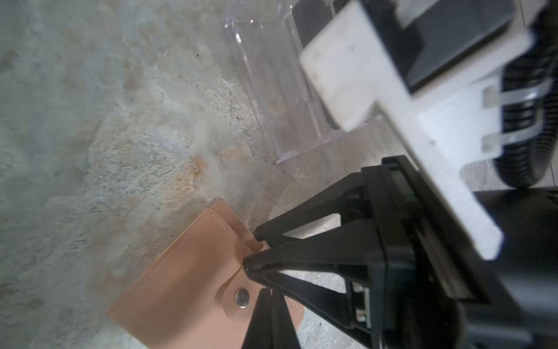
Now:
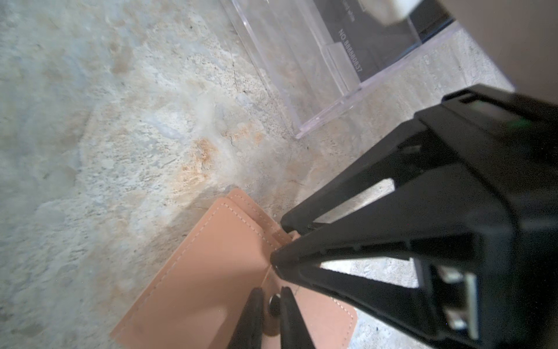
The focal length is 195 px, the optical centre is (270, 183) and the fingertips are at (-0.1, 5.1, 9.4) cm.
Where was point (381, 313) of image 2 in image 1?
[319, 310]
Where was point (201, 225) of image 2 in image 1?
[190, 230]
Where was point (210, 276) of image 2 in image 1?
[190, 270]
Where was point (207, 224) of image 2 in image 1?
[195, 229]
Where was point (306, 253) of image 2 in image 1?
[271, 262]
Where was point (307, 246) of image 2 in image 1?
[272, 257]
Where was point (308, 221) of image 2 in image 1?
[277, 234]
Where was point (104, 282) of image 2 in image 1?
[100, 269]
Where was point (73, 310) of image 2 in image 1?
[71, 290]
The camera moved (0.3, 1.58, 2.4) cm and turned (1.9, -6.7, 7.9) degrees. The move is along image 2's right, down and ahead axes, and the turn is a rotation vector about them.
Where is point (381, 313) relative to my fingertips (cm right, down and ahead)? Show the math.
Match in image 1: (319, 310)
Lens distortion: small, but non-square pixels can throw off triangulation
Estimated depth ≈ 7.6 cm
Right of the camera ≈ 4.4 cm
Down from the camera ≈ 4.8 cm
Offset = (right, down, depth) − fingertips = (4.4, 4.8, 7.6) − (-0.1, 5.1, 9.4) = (4.5, -0.3, -1.8) cm
Would closing now pinch that exact spot? maybe
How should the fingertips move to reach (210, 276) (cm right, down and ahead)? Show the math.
Match in image 1: (190, 270)
Lens distortion: small
Corrected for the turn = (190, 270) rotated by (-1.9, 6.7, -7.9) degrees = (227, 283)
Disparity in x = 227 − 210 = 17 px
Pixels from centre = 227 − 270 = -43 px
Depth = (focal length × move right − pixels from centre × move ahead) / disparity = (195 × 0.3 − (-43) × 2.4) / 17 = (58.5 − (-103.2)) / 17 = 161.7 / 17 = 9.5 cm
Right of the camera ≈ -2.9 cm
Down from the camera ≈ 4.2 cm
Offset = (right, down, depth) − fingertips = (-2.9, 4.2, 9.5) − (-0.1, 5.1, 9.4) = (-2.8, -0.9, 0.1) cm
Would closing now pinch that exact spot? maybe
